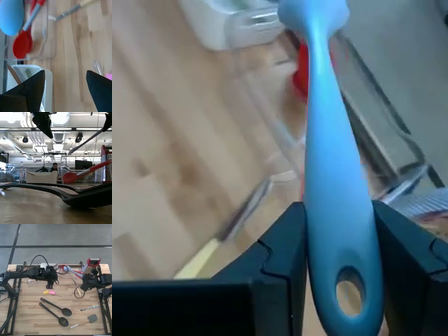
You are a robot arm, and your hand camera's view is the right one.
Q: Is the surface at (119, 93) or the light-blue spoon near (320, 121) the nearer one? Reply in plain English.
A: In the depth comparison of the surface at (119, 93) and the light-blue spoon near (320, 121), the closer one is the light-blue spoon near (320, 121).
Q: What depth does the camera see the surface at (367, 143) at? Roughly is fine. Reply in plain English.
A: The photo places the surface at (367, 143) at a depth of 45 cm.
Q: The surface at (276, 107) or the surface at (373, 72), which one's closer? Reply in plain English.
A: In the comparison between the surface at (373, 72) and the surface at (276, 107), the closer to the camera is the surface at (276, 107).
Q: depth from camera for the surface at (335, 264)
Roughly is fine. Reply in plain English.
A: Relative to the camera, the surface at (335, 264) sits at a depth of 8 cm.
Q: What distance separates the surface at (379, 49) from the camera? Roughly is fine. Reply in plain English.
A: The distance between the lens and the surface at (379, 49) is 194 cm.
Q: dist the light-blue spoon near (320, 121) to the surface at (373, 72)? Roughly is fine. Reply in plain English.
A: Measured point to point, the light-blue spoon near (320, 121) and the surface at (373, 72) are 192 cm apart.
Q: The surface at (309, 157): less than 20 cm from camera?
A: Yes
